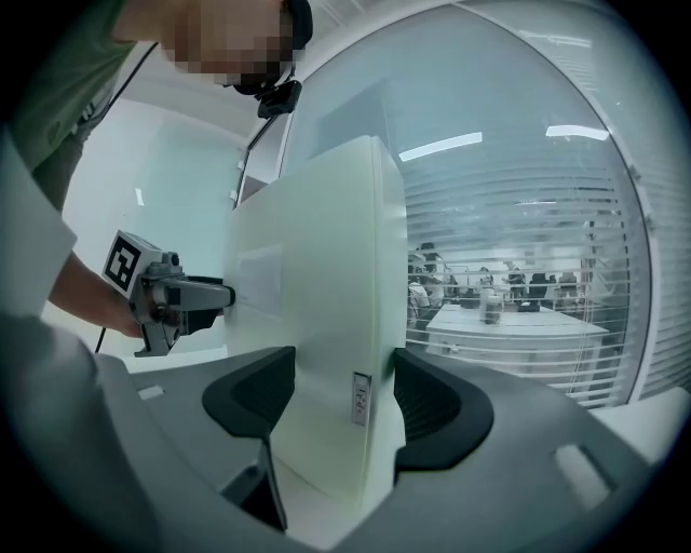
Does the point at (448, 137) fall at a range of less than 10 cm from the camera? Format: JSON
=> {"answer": false}
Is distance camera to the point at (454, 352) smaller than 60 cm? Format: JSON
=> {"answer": true}
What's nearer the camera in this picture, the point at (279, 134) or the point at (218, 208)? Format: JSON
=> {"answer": "point at (279, 134)"}
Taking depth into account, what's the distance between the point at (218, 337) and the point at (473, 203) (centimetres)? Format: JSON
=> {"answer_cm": 175.7}
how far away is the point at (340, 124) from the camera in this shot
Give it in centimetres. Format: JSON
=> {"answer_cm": 48.6}
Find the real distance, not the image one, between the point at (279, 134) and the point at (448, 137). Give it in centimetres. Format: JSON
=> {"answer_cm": 102.2}
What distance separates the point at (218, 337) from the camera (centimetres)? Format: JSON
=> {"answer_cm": 113.4}
